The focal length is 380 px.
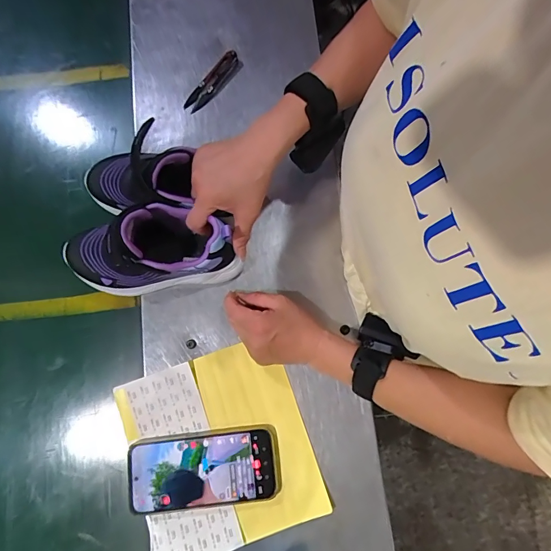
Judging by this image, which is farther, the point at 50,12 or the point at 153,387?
the point at 50,12

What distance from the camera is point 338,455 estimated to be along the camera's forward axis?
0.443 meters

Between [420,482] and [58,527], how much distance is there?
0.922 m

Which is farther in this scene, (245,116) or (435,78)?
(245,116)

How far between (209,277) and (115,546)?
332 mm

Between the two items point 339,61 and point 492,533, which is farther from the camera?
point 492,533

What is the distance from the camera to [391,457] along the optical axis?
3.469ft

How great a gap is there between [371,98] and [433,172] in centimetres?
9.3

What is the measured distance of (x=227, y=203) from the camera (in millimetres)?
395

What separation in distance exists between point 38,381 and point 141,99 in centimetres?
38.4

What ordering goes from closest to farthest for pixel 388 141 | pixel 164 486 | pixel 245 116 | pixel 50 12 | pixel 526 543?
pixel 388 141 → pixel 164 486 → pixel 245 116 → pixel 50 12 → pixel 526 543

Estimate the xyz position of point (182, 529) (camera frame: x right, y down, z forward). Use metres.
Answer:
(-0.102, 0.278, 0.420)

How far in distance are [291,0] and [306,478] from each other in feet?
1.999

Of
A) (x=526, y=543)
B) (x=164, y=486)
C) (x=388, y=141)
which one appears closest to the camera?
(x=388, y=141)

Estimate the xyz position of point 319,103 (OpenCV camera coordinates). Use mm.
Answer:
(43, -168, 376)

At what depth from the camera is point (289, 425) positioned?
17.64 inches

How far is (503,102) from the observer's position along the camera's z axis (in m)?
0.191

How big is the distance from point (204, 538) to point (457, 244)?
404mm

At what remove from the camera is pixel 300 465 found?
0.436 metres

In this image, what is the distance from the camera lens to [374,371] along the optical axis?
38.4cm

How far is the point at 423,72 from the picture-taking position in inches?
9.24

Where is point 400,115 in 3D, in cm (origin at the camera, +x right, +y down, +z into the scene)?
(8.2, -10.5, 25.3)

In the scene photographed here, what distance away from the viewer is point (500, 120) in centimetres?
19.4
